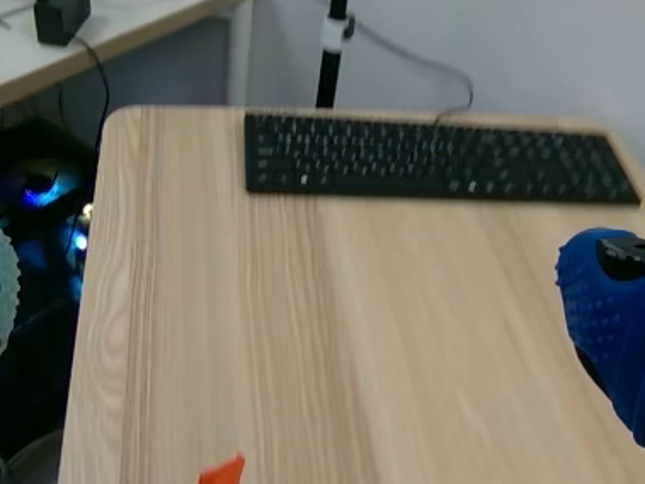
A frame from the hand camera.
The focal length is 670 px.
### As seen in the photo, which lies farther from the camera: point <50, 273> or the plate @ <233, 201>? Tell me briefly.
I can't answer that: there isn't a plate in the photo.

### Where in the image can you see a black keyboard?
<439, 154>

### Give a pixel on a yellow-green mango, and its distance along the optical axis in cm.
I don't see the yellow-green mango anywhere in the frame.

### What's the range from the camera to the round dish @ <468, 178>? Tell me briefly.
This photo doesn't show any round dish.

